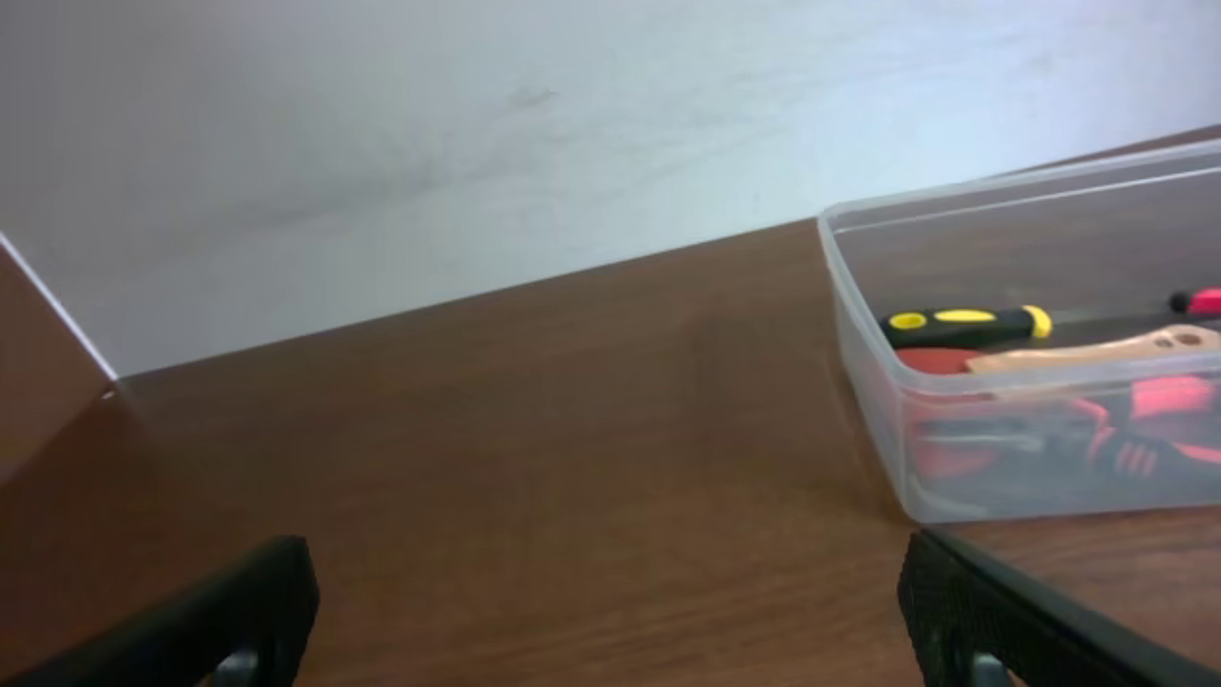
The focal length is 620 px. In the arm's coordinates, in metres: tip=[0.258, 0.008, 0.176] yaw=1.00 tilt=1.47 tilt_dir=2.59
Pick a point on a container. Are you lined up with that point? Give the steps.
Container: pixel (1088, 235)
Spot straight below the gripper: below the image
Gap right in the image ≈ 0.278 m
Gap up in the image ≈ 0.297 m
Image right, in the arm's axes = (cos(yaw), sin(yaw)) = (cos(1.00), sin(1.00)) = (0.540, 0.841)
Image up, in the arm's axes = (-sin(yaw), cos(yaw)) = (-0.841, 0.540)
Move = gap right × image right + gap up × image up = 0.278 × (0.540, 0.841) + 0.297 × (-0.841, 0.540) = (-0.100, 0.394) m
Goal = tip + move = (0.258, 0.008) + (-0.100, 0.394) = (0.158, 0.402) m
Distance to move = √((-0.100)² + 0.394²) = 0.406 m
Lined up (within 0.02 m)? 0.406 ≥ 0.02, so no
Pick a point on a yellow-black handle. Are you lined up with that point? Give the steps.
Yellow-black handle: pixel (956, 327)
Spot straight below the gripper: below the image
Gap right in the image ≈ 0.187 m
Gap up in the image ≈ 0.270 m
Image right, in the arm's axes = (cos(yaw), sin(yaw)) = (cos(1.00), sin(1.00)) = (0.540, 0.841)
Image up, in the arm's axes = (-sin(yaw), cos(yaw)) = (-0.841, 0.540)
Move = gap right × image right + gap up × image up = 0.187 × (0.540, 0.841) + 0.270 × (-0.841, 0.540) = (-0.126, 0.303) m
Goal = tip + move = (0.258, 0.008) + (-0.126, 0.303) = (0.132, 0.311) m
Distance to move = √((-0.126)² + 0.303²) = 0.328 m
Lined up (within 0.02 m)? 0.328 ≥ 0.02, so no
